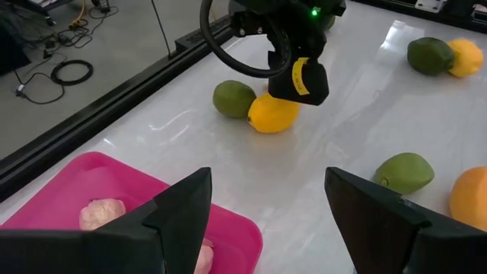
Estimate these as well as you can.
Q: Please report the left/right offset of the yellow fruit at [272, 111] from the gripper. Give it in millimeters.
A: right by 23 mm
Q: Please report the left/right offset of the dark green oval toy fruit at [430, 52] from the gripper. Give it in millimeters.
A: right by 289 mm
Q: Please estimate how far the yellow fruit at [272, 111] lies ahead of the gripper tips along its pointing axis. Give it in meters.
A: 0.205 m
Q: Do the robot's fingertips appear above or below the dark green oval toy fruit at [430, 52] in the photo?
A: below
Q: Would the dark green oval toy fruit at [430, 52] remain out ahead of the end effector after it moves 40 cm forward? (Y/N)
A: N
